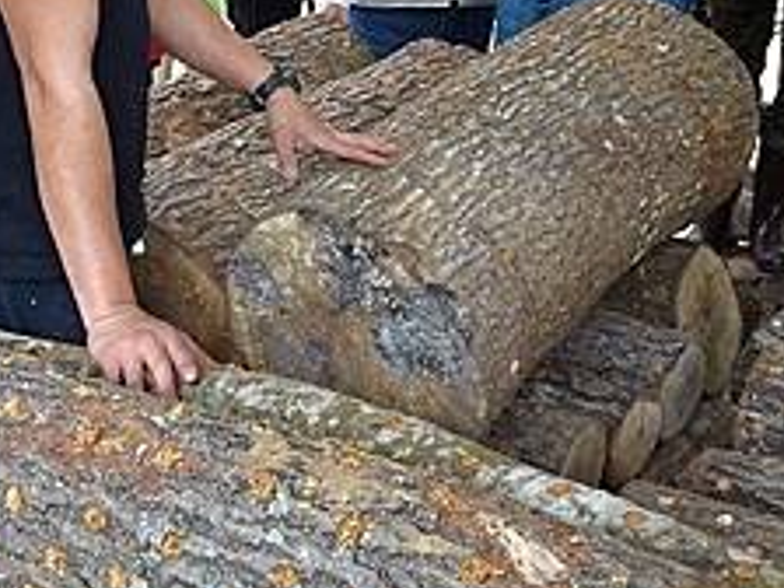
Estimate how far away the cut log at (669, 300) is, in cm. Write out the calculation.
Edges: (616, 285), (730, 386)
Real span ≈ 28.0 cm
Apparent span = √((730 − 616)² + (386 − 285)²) = 152 px
Focal length ≈ 1580 px
Depth = focal length × real span ÷ apparent span = 1580 × 28.0 ÷ 152 = 291.1 cm
